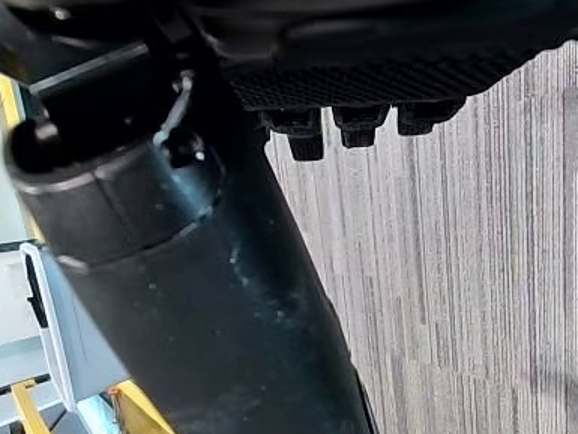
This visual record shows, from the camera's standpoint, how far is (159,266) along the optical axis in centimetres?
6.8

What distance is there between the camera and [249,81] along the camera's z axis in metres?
0.068

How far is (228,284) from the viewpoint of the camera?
0.235ft

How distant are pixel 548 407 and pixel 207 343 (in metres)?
0.787

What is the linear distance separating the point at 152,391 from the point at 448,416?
35.35 inches

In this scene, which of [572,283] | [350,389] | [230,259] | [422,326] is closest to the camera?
[230,259]

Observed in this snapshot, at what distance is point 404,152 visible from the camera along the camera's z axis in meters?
0.865

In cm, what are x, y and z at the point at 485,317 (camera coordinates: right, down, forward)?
(33.5, 17.0, 75.2)

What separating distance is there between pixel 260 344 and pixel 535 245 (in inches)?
27.74

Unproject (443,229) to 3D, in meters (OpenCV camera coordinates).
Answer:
(0.276, 0.020, 0.805)

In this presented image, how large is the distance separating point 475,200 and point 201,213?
2.468 ft

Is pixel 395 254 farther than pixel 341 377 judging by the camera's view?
Yes

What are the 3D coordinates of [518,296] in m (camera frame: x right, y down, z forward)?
(0.364, 0.125, 0.700)

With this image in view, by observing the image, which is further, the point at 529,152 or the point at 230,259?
the point at 529,152

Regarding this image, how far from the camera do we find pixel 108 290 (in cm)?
7.0

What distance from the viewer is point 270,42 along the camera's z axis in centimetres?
5.9

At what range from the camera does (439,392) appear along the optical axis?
851 mm

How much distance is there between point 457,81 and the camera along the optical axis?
0.065 m

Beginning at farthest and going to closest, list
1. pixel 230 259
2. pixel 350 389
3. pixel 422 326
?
pixel 422 326 > pixel 350 389 > pixel 230 259

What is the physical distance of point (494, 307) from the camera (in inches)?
29.00

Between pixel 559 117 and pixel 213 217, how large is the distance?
69.3 centimetres

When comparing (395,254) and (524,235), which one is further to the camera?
(395,254)
